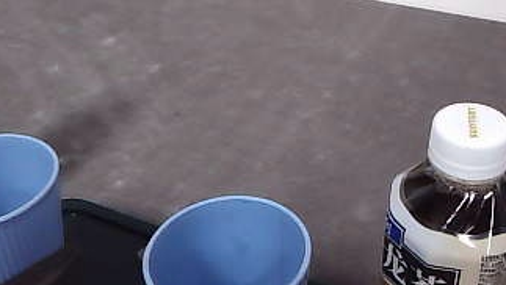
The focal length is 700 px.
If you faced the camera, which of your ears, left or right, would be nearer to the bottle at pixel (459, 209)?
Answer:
left
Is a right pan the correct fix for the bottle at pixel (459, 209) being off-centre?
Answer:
yes
